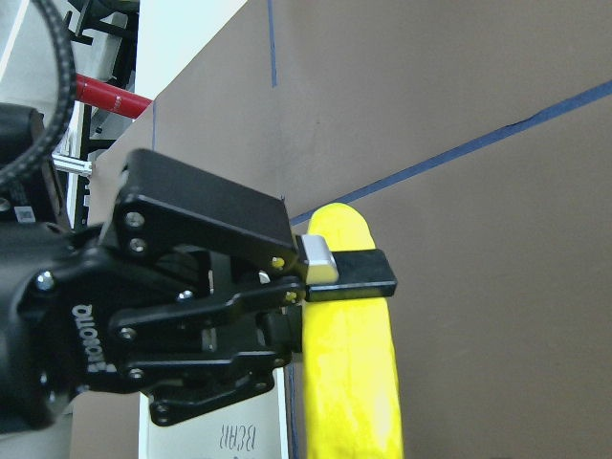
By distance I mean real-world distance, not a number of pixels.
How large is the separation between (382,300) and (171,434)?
62.8cm

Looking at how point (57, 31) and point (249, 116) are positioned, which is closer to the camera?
point (57, 31)

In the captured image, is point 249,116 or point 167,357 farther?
point 249,116

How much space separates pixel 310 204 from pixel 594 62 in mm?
304

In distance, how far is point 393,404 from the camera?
0.470 ft

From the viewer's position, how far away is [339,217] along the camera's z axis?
19.4 cm

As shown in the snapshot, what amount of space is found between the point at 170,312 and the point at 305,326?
1.93 inches

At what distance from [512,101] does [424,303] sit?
0.183 m

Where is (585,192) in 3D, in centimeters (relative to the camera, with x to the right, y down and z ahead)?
(19.5, -2.5, 30.8)

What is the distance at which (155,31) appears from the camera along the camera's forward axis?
125.3 centimetres

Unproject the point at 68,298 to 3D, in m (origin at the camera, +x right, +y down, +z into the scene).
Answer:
(-0.075, 0.022, 0.138)

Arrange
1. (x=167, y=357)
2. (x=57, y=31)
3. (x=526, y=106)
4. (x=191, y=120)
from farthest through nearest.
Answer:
1. (x=191, y=120)
2. (x=526, y=106)
3. (x=167, y=357)
4. (x=57, y=31)

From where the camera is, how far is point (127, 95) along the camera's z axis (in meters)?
1.148

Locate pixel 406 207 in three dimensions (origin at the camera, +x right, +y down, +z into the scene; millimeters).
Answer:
(94, -19, 419)

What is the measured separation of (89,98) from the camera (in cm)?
111.1

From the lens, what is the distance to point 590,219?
0.995 ft

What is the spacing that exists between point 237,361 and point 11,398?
0.070 m

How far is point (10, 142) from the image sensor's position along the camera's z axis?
0.515 ft

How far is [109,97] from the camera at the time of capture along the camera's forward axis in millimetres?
1128

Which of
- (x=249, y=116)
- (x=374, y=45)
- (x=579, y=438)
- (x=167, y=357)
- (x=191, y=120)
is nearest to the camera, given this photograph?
(x=167, y=357)

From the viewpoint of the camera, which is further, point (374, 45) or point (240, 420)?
point (240, 420)

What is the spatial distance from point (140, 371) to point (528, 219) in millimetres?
294

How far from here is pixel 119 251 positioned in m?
0.135
